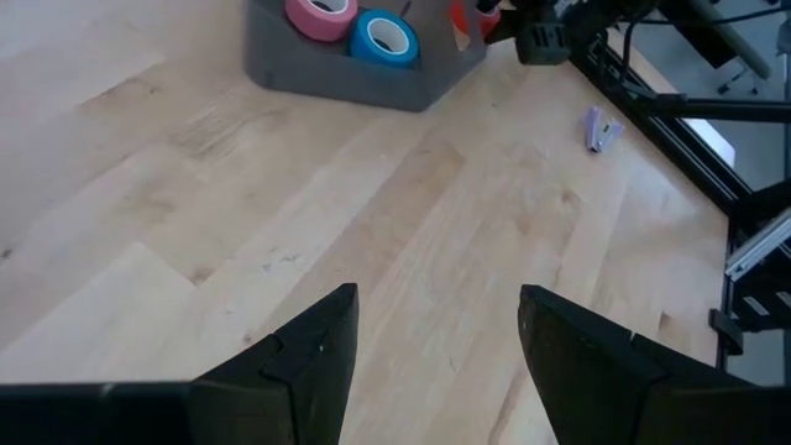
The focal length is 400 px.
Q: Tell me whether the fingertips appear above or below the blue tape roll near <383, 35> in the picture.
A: Below.
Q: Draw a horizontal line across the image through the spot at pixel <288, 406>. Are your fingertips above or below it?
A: Above.
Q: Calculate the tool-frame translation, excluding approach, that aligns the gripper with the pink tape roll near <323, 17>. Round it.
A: Left: 8 cm / up: 11 cm.
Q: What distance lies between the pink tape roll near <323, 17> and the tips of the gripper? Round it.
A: 32 cm.
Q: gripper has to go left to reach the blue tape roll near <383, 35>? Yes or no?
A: Yes.
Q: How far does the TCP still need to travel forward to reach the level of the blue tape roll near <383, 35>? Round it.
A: 33 cm.
